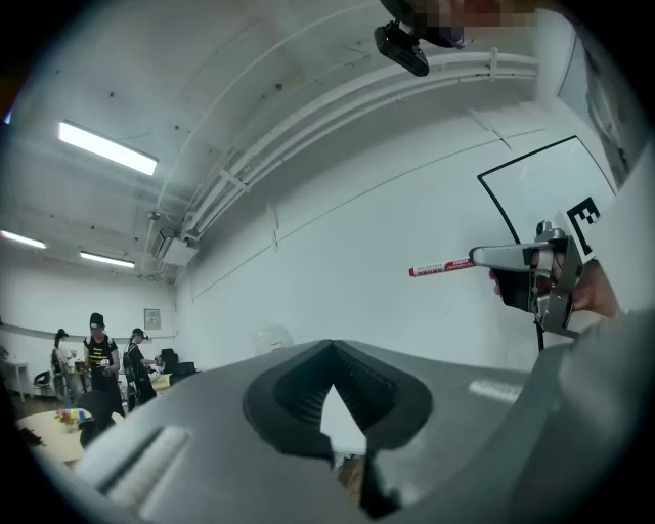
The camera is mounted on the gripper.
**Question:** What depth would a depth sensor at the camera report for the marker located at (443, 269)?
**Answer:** roughly 17.0 cm

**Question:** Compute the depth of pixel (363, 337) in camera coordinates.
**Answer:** roughly 101.6 cm

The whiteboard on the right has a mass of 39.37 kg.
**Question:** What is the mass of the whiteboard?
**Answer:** 39.37 kg

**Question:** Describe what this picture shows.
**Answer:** A wide fisheye view of a white-walled room shows a gripper in the foreground, another gripper on the right holding a red and white marker, and several people standing around tables in the background.

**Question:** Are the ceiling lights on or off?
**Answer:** The ceiling lights are on.

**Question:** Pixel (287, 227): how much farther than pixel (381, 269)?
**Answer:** roughly 47.4 cm

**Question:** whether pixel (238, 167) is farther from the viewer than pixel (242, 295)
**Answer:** no

